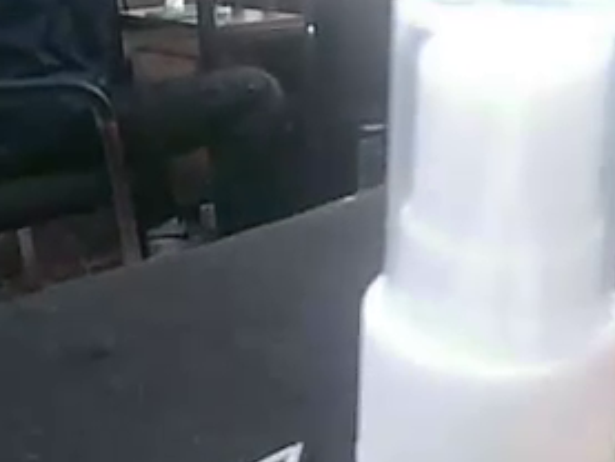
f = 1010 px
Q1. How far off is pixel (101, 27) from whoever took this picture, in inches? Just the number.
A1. 79.4

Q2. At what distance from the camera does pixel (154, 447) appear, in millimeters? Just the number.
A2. 305

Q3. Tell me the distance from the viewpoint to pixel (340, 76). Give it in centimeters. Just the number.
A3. 240.1

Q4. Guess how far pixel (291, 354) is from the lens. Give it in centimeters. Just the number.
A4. 36.1

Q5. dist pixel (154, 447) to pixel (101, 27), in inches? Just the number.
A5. 71.0

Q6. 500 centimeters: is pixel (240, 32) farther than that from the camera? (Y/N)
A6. N.

